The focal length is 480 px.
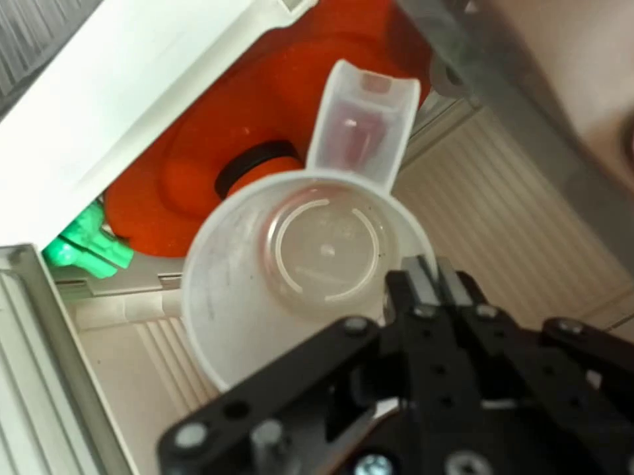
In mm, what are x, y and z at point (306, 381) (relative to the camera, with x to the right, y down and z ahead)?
(-2, 30, 100)

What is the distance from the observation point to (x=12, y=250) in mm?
252

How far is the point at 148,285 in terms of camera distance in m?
0.359

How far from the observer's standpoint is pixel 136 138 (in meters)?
0.233

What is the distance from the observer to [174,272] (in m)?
0.386

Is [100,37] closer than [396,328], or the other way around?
[396,328]

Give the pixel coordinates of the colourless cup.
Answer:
[308,276]

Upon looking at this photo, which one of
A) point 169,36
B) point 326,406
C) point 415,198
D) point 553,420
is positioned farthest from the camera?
point 415,198

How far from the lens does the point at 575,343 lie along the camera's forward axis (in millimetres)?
114

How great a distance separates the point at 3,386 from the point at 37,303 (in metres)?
0.044

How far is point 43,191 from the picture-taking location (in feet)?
0.818

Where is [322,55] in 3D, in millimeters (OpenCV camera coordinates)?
(4, -118, 313)

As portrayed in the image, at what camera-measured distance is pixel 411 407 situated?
0.090 metres

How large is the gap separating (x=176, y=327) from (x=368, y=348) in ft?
0.918

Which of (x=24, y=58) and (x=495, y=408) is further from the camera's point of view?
(x=24, y=58)

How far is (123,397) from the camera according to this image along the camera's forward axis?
299 millimetres

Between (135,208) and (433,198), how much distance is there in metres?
0.261

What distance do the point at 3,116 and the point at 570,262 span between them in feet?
1.346
